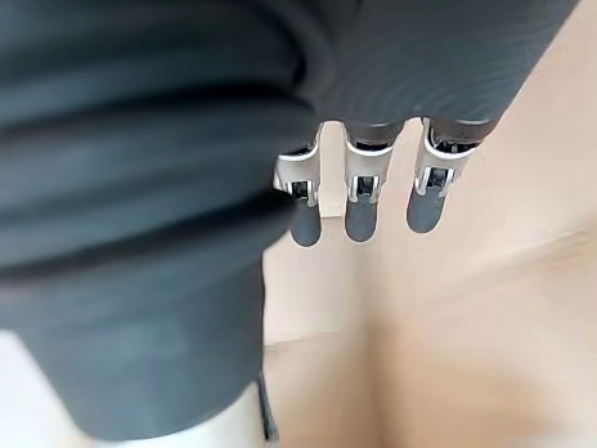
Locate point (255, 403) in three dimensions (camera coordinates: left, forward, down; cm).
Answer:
(0.9, 7.7, 3.7)

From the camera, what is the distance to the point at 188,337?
0.063 metres

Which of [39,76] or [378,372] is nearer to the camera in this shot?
[39,76]

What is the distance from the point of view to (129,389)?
64 millimetres

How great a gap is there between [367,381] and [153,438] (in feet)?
2.590

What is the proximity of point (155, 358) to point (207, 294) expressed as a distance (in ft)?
0.044

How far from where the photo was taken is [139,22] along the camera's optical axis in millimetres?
42

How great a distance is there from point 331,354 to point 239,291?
79.0 centimetres

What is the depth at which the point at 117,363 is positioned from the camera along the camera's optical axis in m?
0.062

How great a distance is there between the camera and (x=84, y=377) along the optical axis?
63 millimetres

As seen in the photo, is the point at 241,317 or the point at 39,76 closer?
the point at 39,76

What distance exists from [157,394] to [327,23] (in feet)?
0.205

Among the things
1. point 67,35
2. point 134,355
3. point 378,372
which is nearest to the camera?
point 67,35

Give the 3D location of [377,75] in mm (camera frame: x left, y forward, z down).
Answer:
(-14, 69, -25)

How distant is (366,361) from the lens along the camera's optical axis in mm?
787

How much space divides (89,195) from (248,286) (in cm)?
2.9

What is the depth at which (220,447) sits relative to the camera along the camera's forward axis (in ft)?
0.233

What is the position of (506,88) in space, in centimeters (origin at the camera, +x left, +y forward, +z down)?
(-4.2, 7.8, -2.7)

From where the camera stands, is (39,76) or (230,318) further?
(230,318)

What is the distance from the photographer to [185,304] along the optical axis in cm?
6.1

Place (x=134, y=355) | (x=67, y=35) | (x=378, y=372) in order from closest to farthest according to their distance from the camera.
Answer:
1. (x=67, y=35)
2. (x=134, y=355)
3. (x=378, y=372)

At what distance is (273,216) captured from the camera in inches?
2.50

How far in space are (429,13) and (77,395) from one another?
3.19 inches
